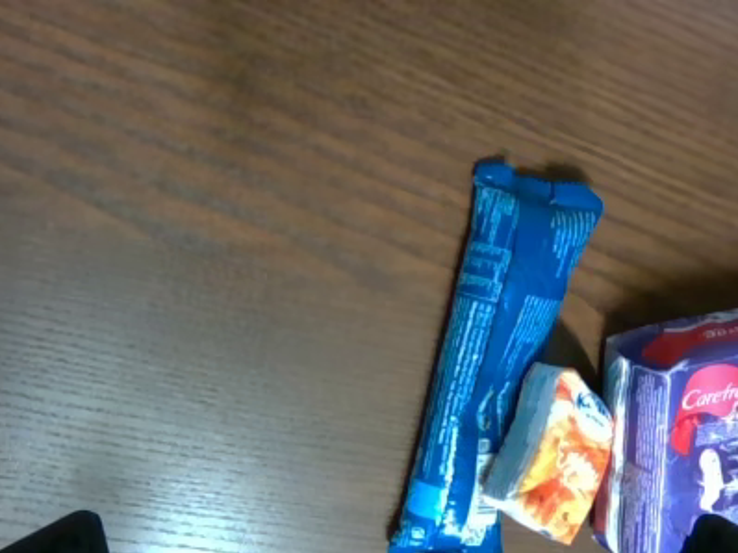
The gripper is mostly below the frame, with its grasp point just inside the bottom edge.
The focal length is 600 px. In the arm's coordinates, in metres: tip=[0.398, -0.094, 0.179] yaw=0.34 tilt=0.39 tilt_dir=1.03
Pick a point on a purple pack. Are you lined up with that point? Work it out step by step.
Purple pack: at (725, 381)
Where the gripper would land: (259, 326)
Gap right in the picture ≈ 0.206 m
Gap up in the picture ≈ -0.024 m
Picture right, in the arm's axes = (cos(yaw), sin(yaw)) = (cos(0.34), sin(0.34)) = (0.943, 0.333)
Picture up, in the arm's axes = (-sin(yaw), cos(yaw)) = (-0.333, 0.943)
Move = gap right × picture right + gap up × picture up = 0.206 × (0.943, 0.333) + (-0.024) × (-0.333, 0.943) = (0.202, 0.046) m
New position = tip + move = (0.398, -0.094) + (0.202, 0.046) = (0.600, -0.048) m
Length of the move = √(0.202² + 0.046²) = 0.207 m
Lined up (within 0.02 m)? 0.207 ≥ 0.02, so no
